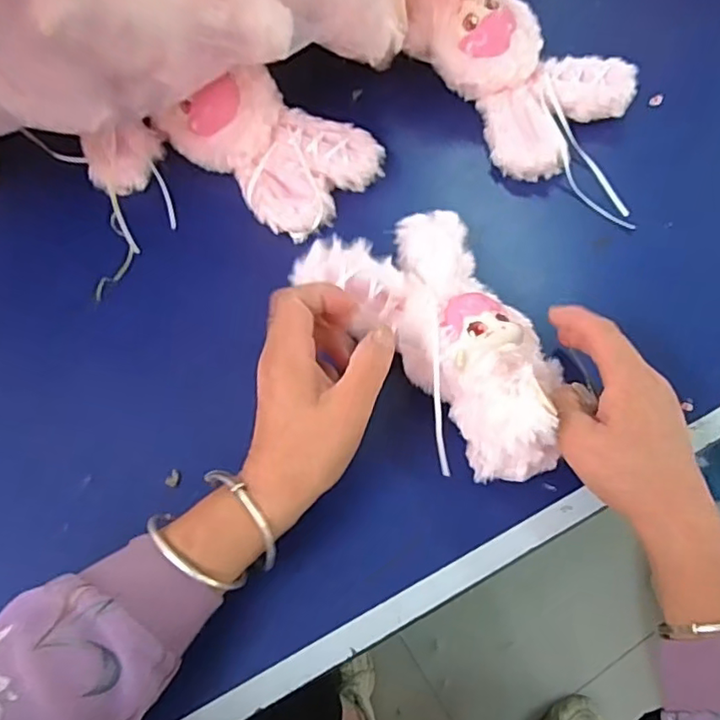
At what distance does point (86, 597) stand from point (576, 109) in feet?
1.723

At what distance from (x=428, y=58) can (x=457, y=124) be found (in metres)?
0.058

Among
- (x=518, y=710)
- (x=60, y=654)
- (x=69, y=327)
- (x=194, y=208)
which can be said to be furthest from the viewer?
(x=518, y=710)

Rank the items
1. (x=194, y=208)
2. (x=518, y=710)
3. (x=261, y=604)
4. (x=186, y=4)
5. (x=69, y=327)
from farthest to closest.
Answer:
(x=518, y=710) > (x=194, y=208) > (x=69, y=327) > (x=186, y=4) > (x=261, y=604)

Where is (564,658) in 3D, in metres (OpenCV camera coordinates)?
(0.307, 0.448, 0.751)

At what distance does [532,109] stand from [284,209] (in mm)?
227

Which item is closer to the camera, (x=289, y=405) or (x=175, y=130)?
(x=289, y=405)

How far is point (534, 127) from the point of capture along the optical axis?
510 millimetres

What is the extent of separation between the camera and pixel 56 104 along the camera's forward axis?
1.426 feet

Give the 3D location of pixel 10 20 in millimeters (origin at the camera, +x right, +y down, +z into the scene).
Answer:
(-180, -171, 374)

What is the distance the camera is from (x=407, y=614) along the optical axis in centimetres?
34.1

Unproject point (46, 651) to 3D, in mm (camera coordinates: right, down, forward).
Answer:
(-156, 150, 288)

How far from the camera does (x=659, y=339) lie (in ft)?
1.414

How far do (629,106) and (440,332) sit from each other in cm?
31.7

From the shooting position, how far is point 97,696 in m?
0.289

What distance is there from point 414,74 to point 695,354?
0.365 metres

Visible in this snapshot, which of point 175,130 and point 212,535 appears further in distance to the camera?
point 175,130

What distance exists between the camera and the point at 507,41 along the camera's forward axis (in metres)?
0.530

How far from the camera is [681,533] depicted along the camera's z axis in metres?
0.285

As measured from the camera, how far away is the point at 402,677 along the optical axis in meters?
0.774

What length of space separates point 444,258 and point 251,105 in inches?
8.04

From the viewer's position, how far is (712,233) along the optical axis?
46.6 cm

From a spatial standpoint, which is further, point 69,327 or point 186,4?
point 69,327
